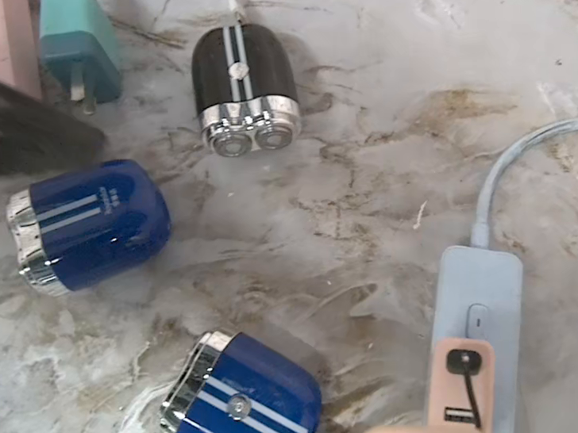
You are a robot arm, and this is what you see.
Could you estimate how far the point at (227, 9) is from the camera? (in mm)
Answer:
About 372 mm
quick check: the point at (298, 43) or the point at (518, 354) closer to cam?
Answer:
The point at (518, 354)
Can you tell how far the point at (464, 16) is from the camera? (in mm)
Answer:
About 348 mm
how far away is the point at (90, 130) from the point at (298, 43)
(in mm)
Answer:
About 218 mm
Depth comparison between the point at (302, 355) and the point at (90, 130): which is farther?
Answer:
The point at (302, 355)
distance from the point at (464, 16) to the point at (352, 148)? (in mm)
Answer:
About 119 mm
